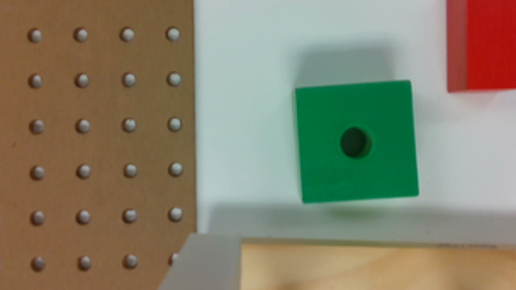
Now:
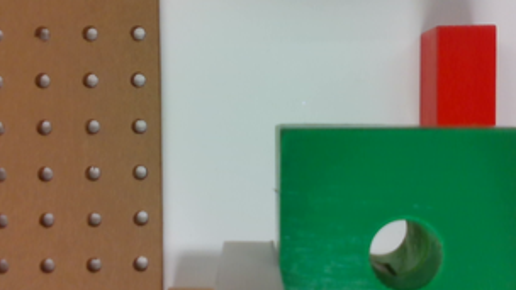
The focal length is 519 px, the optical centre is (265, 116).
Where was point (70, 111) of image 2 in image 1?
[107, 64]
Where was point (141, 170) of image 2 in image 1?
[175, 122]
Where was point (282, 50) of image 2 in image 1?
[312, 4]
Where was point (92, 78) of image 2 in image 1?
[128, 33]
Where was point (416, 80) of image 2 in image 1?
[443, 32]
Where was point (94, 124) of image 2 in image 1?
[130, 77]
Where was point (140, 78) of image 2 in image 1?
[174, 33]
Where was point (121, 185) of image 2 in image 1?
[156, 137]
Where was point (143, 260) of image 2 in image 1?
[178, 210]
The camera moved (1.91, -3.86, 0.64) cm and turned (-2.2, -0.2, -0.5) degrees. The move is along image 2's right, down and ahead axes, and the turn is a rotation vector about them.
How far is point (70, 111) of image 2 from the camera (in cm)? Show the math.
Same point in image 1: (107, 64)
Lens distortion: small
With the camera's turn undone = (107, 64) rotated by (2.2, 0.2, 0.5) degrees = (109, 42)
Disparity in y = 42 - 111 = -69 px
Pixels from centre = 42 - 116 = -74 px
Depth = (focal length * move down - pixels from centre * move ahead) / disparity = (519 * (-3.86) - (-74) * 0.64) / (-69) = (-2003.34 - (-47.36)) / (-69) = -1955.98 / (-69) = 28.3 cm
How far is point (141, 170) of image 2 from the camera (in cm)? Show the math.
Same point in image 1: (175, 122)
Lens distortion: small
With the camera's turn undone = (175, 122) rotated by (2.2, 0.2, 0.5) degrees = (177, 101)
Disparity in y = 101 - 170 = -69 px
Pixels from centre = 101 - 116 = -15 px
Depth = (focal length * move down - pixels from centre * move ahead) / disparity = (519 * (-3.86) - (-15) * 0.64) / (-69) = (-2003.34 - (-9.6)) / (-69) = -1993.74 / (-69) = 28.9 cm
